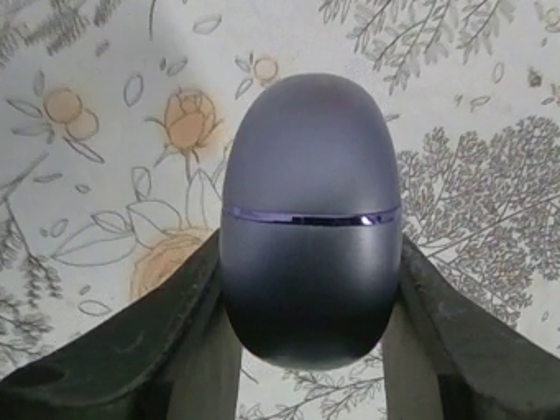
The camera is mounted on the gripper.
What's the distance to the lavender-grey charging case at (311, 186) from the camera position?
0.098 m

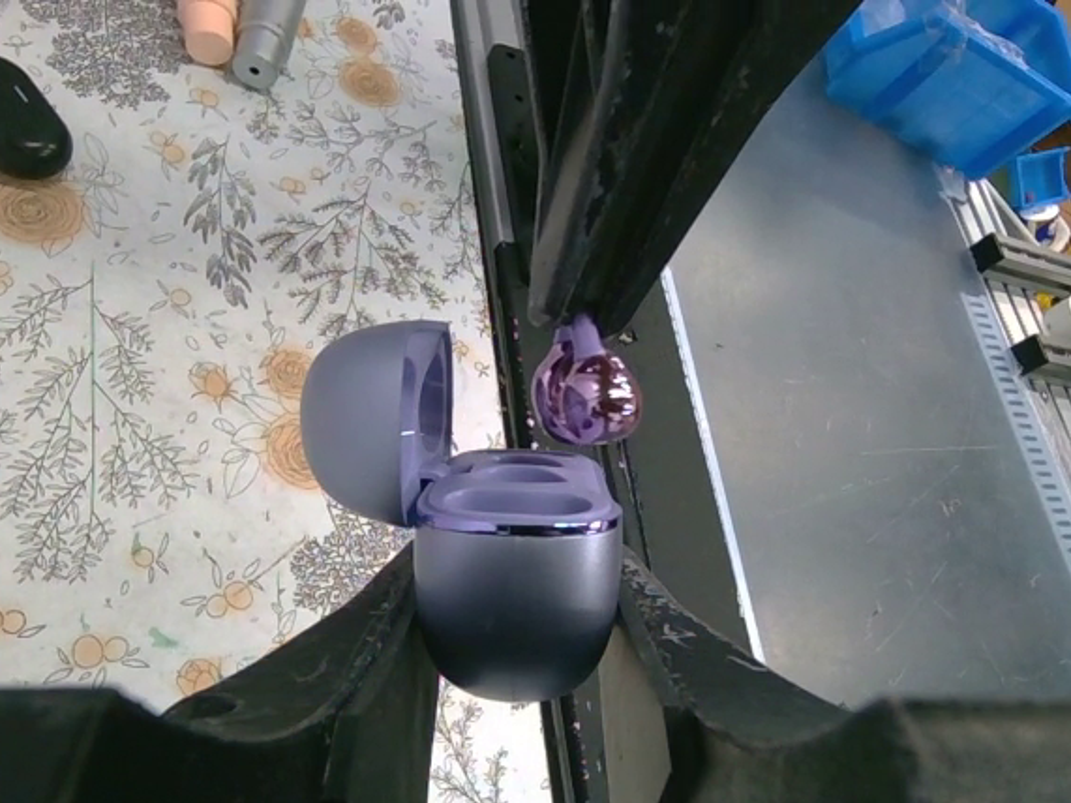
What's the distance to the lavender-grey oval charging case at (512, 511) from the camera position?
0.100 m

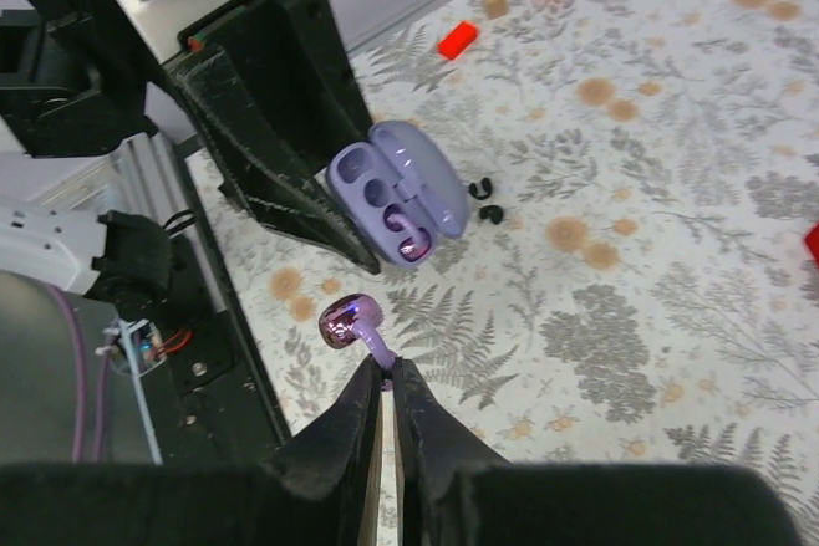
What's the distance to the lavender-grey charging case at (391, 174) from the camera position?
0.243 m

